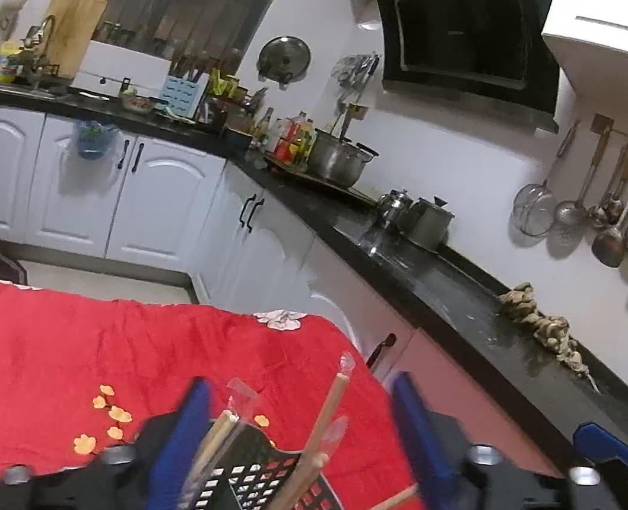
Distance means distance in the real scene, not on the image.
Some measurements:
The segment joining the spot at pixel <365, 134> and the spot at pixel <422, 238> has a length of 78.4 centimeters.
Of the spot at pixel <422, 238> and the spot at pixel <163, 204>, the more distant from the viewpoint is the spot at pixel <163, 204>.
In camera coordinates, the spot at pixel <365, 134> has a depth of 174.2 centimeters.
The distance separating the spot at pixel <163, 204> and the spot at pixel <482, 427> is roughly 146.6 centimeters.
The spot at pixel <482, 427> has a depth from the camera of 45.2 centimeters.
